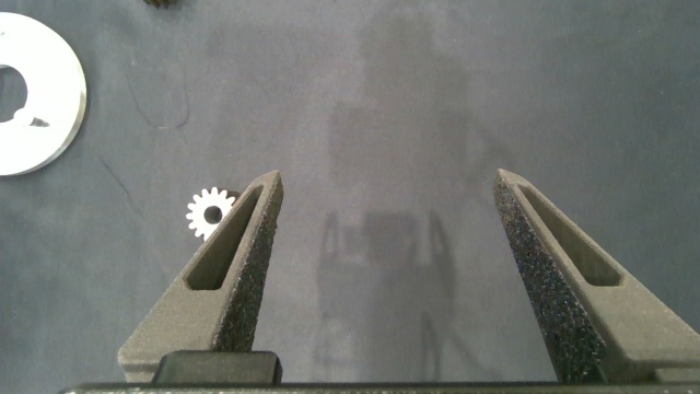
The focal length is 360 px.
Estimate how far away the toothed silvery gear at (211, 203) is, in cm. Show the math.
True size ≈ 3.8 cm
Edge pixels: (192, 228), (222, 189)
Size in the image = sqrt((222 - 192)^2 + (228 - 189)^2) = 49 px
Depth = focal length * true size / size in the image = 360 * 3.8 / 49 = 27.9 cm
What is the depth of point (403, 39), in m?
0.29
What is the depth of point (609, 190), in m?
0.28
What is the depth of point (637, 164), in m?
0.28
